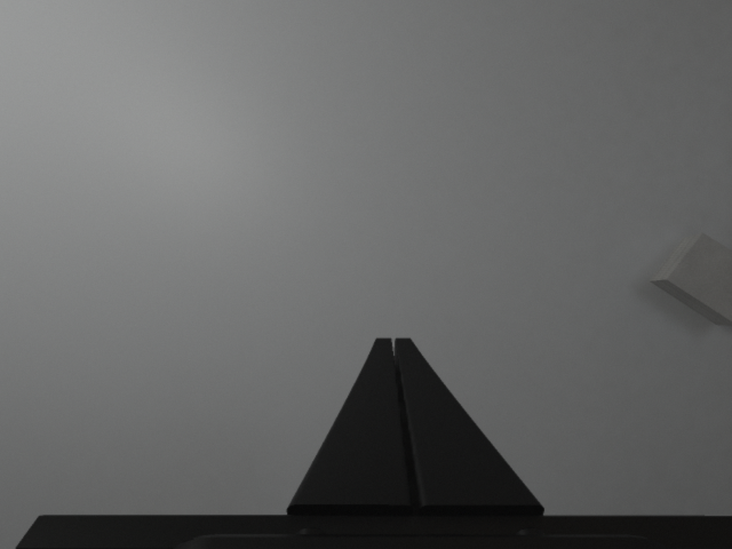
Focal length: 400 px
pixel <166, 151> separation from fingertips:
0.23 m.
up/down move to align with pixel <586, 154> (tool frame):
0.03 m up.
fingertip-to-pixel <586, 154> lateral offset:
0.12 m to the right.
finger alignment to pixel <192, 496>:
0.11 m to the left / 0.16 m down.
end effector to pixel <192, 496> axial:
0.06 m.
